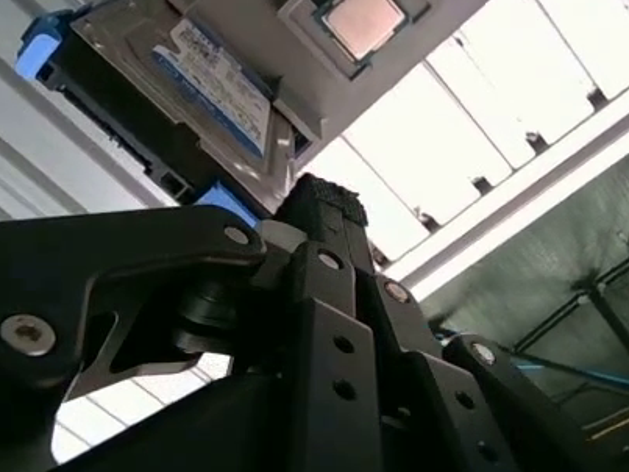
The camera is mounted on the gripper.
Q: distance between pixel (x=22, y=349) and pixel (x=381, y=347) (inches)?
2.5 inches.

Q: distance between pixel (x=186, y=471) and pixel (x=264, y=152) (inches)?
7.9 inches.

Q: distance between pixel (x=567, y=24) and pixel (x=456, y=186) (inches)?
4.3 inches.

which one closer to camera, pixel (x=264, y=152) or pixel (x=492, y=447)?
Pixel (x=492, y=447).

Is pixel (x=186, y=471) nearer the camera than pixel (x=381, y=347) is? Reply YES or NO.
YES.

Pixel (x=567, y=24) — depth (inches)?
13.7 inches.

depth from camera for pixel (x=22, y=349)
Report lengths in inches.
2.7 inches.

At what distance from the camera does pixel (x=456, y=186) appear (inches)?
15.4 inches.

